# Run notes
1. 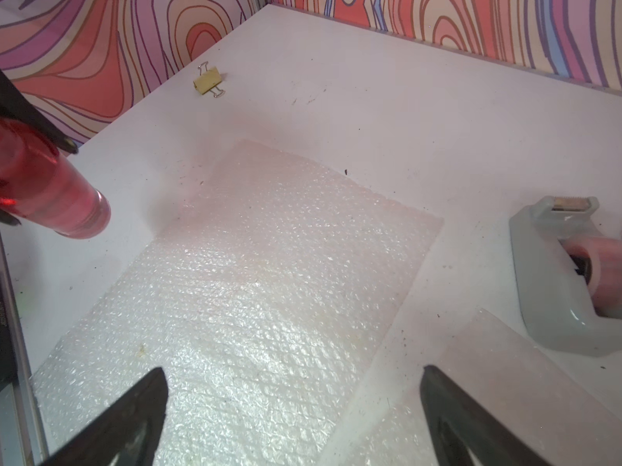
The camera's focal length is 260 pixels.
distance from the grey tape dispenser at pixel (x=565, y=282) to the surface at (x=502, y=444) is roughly 20.1 cm
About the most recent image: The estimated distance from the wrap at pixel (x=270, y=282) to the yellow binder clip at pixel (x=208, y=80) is 41.9 cm.
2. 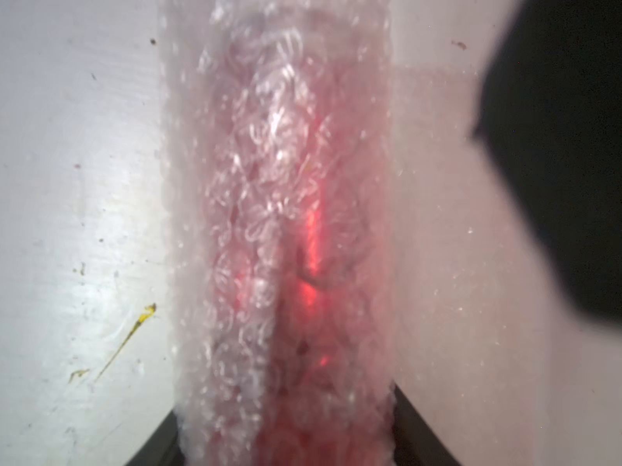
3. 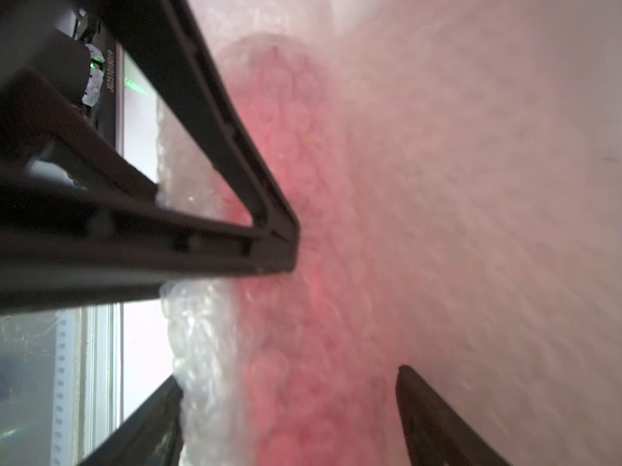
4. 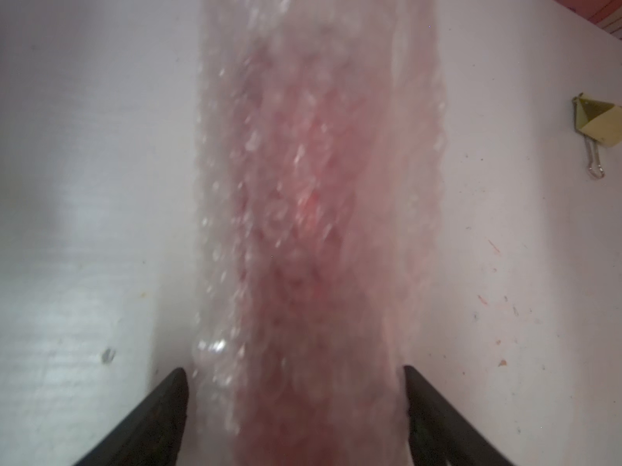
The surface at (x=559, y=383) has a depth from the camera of 19.7 cm.
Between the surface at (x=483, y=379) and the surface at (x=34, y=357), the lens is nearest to the surface at (x=34, y=357).
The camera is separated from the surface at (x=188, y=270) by 10.9 cm.
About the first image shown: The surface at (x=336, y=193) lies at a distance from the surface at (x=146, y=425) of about 29.5 cm.
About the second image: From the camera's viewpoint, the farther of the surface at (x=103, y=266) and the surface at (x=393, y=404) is the surface at (x=103, y=266).
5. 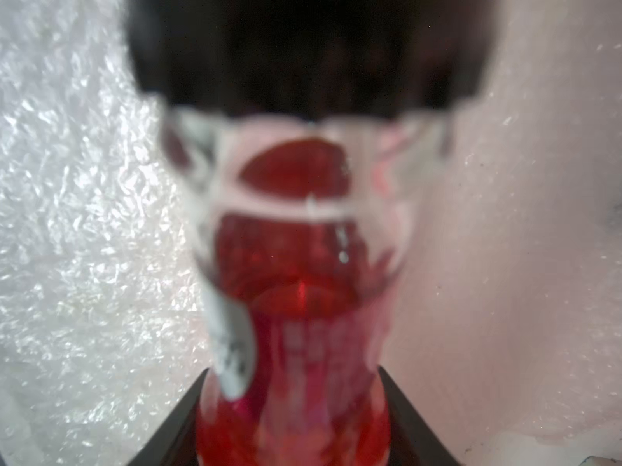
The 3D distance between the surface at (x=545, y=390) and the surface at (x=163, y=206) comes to 32.2 cm.
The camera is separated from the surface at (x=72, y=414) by 14.0 cm.
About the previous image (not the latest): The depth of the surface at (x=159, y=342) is 10.2 cm.
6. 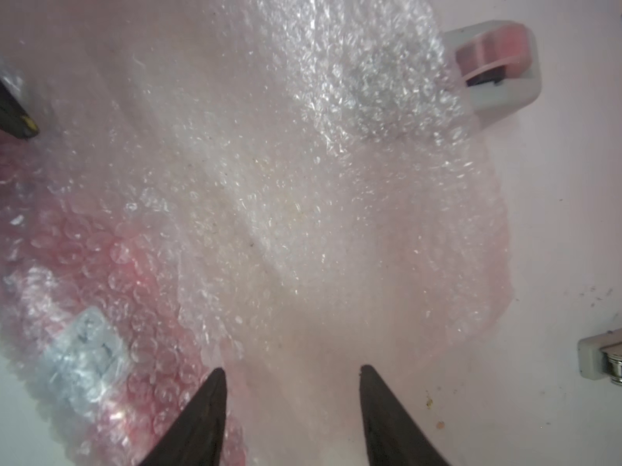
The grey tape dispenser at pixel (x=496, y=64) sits 17.0 cm from the camera.
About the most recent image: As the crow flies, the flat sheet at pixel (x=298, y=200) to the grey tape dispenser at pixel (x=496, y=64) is 14.7 cm.
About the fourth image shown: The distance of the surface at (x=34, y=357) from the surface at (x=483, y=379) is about 22.5 cm.
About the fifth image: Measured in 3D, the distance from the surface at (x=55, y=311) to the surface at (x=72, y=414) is 6.5 cm.
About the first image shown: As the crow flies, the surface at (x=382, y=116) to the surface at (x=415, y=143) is 7.0 cm.
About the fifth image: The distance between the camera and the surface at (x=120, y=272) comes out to 12.0 cm.
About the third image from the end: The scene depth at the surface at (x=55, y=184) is 9.2 cm.
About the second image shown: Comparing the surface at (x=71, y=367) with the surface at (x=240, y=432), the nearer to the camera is the surface at (x=240, y=432).
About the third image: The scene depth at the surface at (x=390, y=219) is 11.5 cm.
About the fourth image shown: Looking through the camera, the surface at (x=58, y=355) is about 8.9 cm away.
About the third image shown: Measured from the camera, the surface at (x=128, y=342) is 20.4 cm away.
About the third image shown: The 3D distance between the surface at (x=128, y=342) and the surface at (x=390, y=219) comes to 22.1 cm.
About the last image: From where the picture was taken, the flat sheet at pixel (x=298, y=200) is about 18.1 cm away.
